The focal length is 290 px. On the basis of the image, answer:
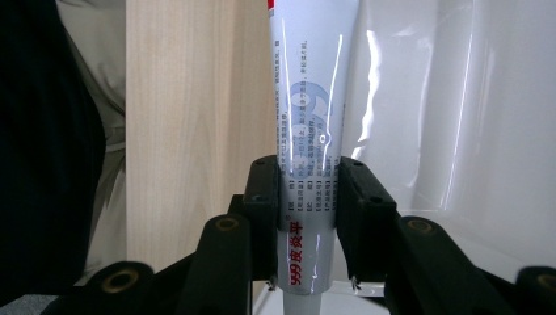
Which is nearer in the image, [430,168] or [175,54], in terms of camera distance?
[175,54]

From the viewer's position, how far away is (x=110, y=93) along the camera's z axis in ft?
1.13

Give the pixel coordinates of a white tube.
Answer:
(306, 131)

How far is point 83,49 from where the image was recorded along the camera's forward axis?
31.9cm

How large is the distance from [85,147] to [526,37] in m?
0.47

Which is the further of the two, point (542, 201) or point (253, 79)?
point (542, 201)

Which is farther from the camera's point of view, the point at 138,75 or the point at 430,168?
the point at 430,168

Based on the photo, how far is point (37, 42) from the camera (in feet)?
0.97

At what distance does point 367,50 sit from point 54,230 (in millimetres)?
377

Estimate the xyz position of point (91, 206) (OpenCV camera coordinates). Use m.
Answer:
(-0.222, 0.059, 0.337)

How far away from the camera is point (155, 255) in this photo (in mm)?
279

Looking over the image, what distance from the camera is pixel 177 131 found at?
10.53 inches

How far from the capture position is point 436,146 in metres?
0.28

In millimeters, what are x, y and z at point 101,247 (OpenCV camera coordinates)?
(-221, 113, 355)

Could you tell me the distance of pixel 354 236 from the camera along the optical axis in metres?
0.08

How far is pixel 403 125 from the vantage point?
27.7 cm

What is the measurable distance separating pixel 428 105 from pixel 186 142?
0.771 ft

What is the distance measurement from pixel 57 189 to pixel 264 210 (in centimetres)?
31.9
